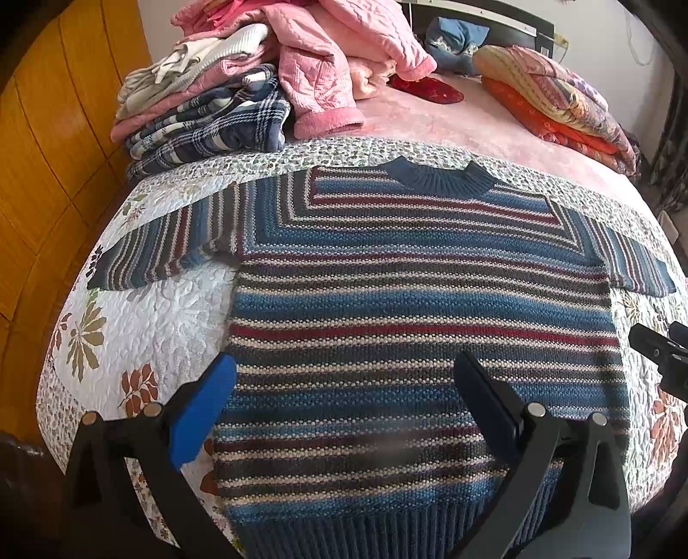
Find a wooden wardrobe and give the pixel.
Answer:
(52, 181)

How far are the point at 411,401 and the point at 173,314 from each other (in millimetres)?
291

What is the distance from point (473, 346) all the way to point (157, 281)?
0.409 meters

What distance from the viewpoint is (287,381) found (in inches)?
8.93

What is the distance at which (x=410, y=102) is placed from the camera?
24.90 inches

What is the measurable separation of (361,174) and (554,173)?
0.475 meters

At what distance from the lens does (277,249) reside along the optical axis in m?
0.315

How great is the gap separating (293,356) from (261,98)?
503 mm

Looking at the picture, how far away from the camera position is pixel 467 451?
18.1 cm

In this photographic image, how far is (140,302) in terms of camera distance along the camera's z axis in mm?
293

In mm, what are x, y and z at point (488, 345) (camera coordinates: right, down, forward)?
(145, 66, 236)

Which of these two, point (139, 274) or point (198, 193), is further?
point (198, 193)

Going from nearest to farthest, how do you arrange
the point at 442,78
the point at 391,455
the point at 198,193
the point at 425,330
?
the point at 391,455, the point at 425,330, the point at 198,193, the point at 442,78

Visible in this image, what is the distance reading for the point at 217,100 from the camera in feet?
1.272

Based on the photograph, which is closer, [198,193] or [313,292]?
[313,292]

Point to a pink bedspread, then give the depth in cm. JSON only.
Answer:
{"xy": [452, 125], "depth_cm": 54.6}

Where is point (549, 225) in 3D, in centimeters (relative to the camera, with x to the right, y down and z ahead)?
(32.7, -8.8, 32.4)

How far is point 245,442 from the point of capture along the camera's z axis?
19.3 centimetres

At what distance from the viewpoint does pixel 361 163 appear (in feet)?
1.394

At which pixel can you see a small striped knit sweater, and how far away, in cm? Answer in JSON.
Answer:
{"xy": [422, 310], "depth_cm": 26.0}

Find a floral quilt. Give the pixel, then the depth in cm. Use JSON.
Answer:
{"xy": [142, 310], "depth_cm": 28.6}
